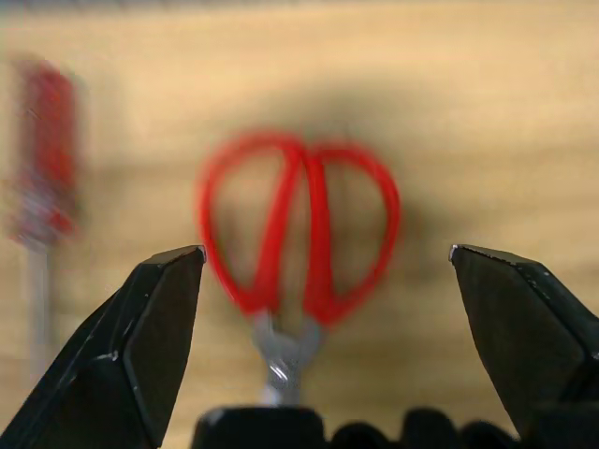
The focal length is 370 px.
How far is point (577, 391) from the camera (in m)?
0.062
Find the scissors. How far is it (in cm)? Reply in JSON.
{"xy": [285, 354], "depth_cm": 13.1}
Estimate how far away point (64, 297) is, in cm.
14.5
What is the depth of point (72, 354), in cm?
6.0
